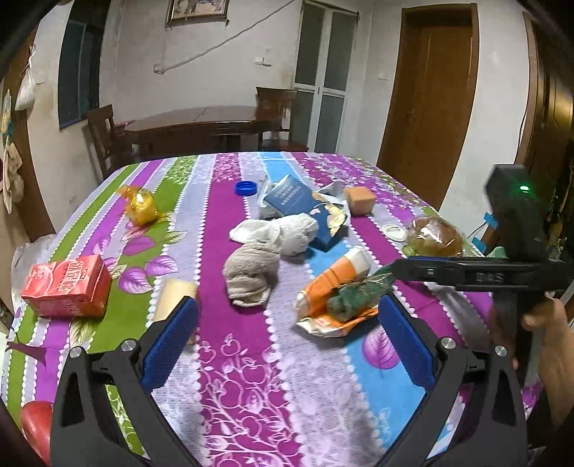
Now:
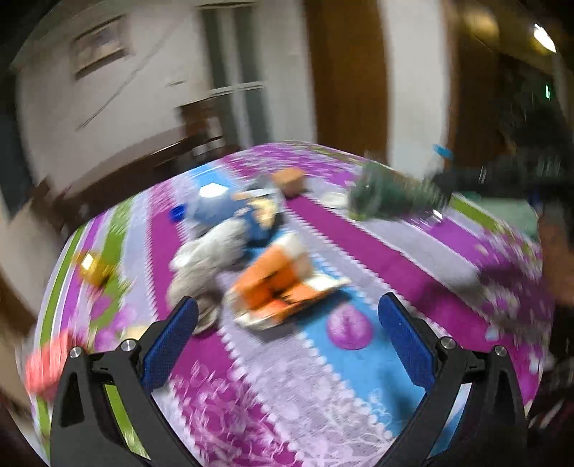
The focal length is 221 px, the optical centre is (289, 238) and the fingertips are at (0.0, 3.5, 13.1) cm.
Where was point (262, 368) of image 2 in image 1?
[295, 359]
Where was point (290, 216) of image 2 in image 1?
[353, 232]
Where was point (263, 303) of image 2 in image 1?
[324, 310]
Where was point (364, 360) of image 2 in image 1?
[385, 380]
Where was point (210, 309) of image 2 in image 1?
[262, 289]
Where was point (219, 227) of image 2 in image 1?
[293, 218]
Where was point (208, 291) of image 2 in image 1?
[267, 273]
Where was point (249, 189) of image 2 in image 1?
[322, 192]
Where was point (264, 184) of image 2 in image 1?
[335, 193]
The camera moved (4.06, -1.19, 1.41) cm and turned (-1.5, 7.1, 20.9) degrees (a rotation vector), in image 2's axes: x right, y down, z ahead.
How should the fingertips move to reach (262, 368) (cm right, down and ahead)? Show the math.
Same point in image 1: (295, 359)
Lens distortion: too large to triangulate
Depth ~ 14.8 cm
Right of the camera ~ -2.1 cm
Down from the camera ~ 10.0 cm
Offset = (right, down, depth) - fingertips = (-2.1, 10.0, 14.8) - (0.0, 3.5, 13.1) = (-2.1, 6.5, 1.7) cm
If I closed now, would that point be between the fingertips? no
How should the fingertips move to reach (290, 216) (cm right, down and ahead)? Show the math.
Same point in image 1: (353, 232)
Lens distortion: small
Without the rotation = (353, 232) rotated by (1.5, -7.1, -20.9) degrees = (318, 210)
Parallax in x = 318 - 290 = 28 px
Pixels from centre = 318 - 289 = 29 px
Depth = (focal length * move right - pixels from centre * move ahead) / parallax = (221 * 4.06 - 29 * 1.41) / 28 = (897.26 - 40.89) / 28 = 856.37 / 28 = 30.6 cm
Right of the camera = (x - centre x) * depth / focal length = (290 - 289) * 30.6 / 221 = 0.1 cm
Down from the camera = (y - centre y) * depth / focal length = (216 - 238) * 30.6 / 221 = -3.0 cm
Offset = (right, down, depth) - fingertips = (0.1, -3.0, 30.6) - (0.0, 3.5, 13.1) = (0.1, -6.5, 17.5) cm
If I closed now, would that point be between the fingertips? no
